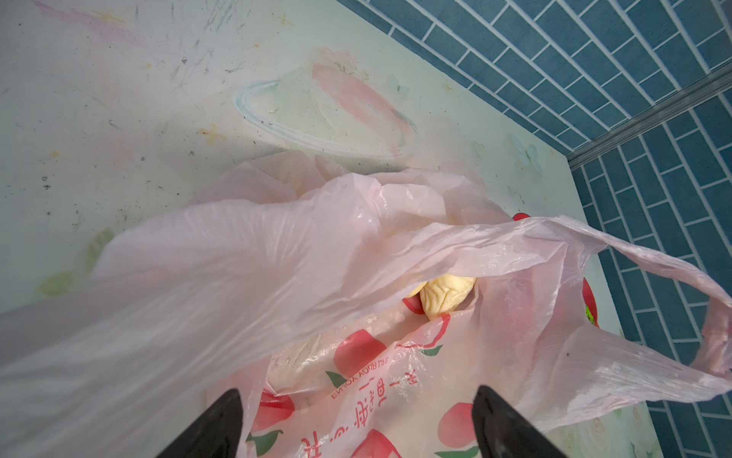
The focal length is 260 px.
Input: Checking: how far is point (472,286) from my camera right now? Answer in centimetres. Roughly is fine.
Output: About 28 cm.
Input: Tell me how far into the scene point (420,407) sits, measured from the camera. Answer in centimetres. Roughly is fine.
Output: About 24 cm.
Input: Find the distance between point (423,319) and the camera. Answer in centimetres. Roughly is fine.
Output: About 30 cm.
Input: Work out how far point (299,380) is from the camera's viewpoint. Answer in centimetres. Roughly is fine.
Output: About 20 cm.
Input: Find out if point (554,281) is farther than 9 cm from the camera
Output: Yes.
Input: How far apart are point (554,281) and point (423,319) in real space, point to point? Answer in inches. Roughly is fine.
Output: About 5 in.
